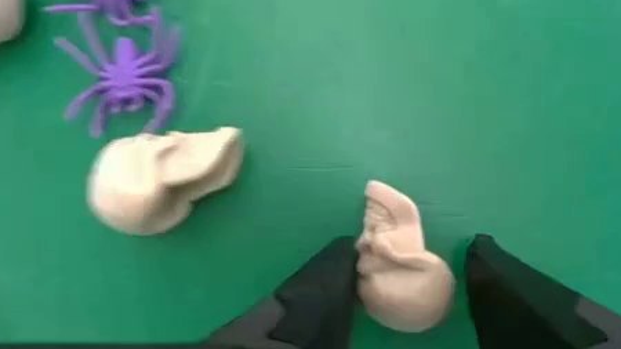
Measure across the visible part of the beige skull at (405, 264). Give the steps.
Real span ≈ 3.1 cm
Opposite edges: (405, 196), (405, 331)
Apparent span = 331 - 196 = 135 px
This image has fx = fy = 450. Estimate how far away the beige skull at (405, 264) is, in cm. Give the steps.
Depth = focal length * real span / apparent span = 450 * 3.1 / 135 = 10.3 cm
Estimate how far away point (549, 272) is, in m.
0.116
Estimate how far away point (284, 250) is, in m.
0.114
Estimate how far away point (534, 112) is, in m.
0.124
